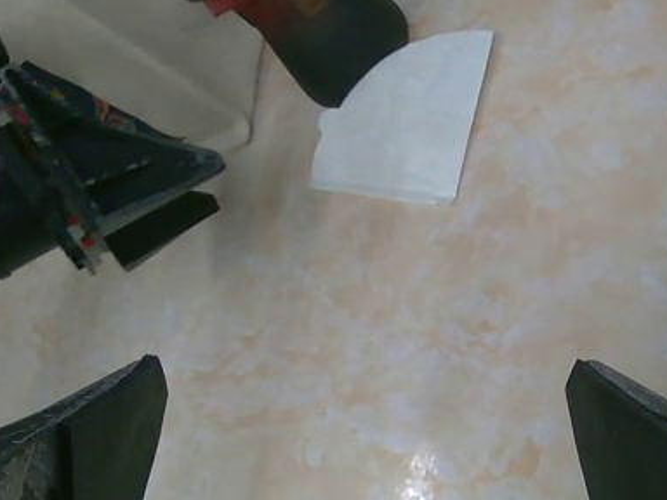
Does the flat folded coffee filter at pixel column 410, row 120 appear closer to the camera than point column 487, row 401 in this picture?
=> no
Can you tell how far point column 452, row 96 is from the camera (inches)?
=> 17 in
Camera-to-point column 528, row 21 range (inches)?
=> 17 in
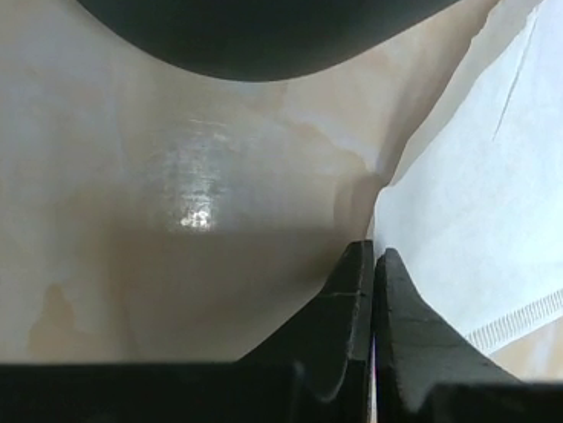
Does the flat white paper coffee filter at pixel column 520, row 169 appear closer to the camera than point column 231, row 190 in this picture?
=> no
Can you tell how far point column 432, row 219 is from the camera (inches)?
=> 6 in
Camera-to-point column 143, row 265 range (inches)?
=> 5 in
